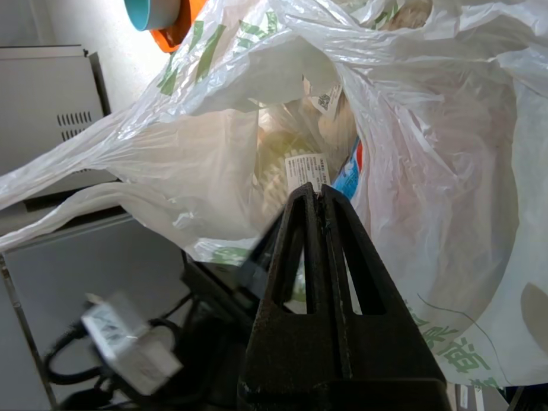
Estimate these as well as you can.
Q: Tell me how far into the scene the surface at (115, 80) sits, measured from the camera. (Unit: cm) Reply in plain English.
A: Looks like 85.6 cm.
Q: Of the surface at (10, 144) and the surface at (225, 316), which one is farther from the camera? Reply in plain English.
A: The surface at (10, 144) sits farther back.
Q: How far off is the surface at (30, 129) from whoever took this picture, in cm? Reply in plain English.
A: 86.6 cm from the camera.
